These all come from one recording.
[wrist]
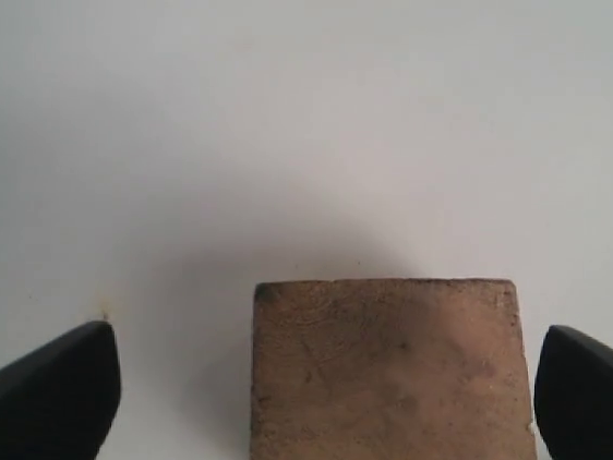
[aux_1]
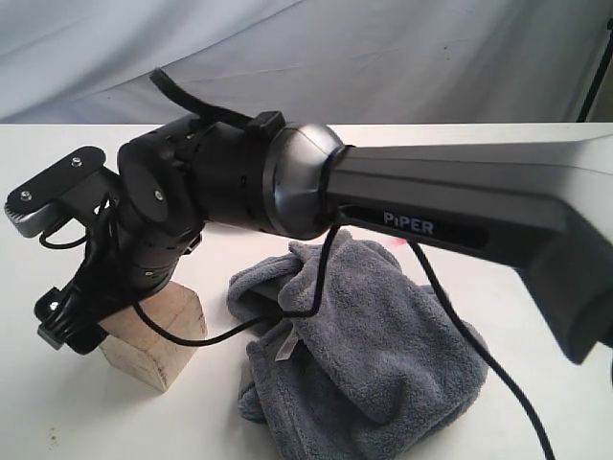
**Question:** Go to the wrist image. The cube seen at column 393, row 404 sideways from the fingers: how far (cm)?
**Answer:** right 2cm

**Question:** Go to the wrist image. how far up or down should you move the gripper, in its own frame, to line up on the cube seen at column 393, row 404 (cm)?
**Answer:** down 2cm

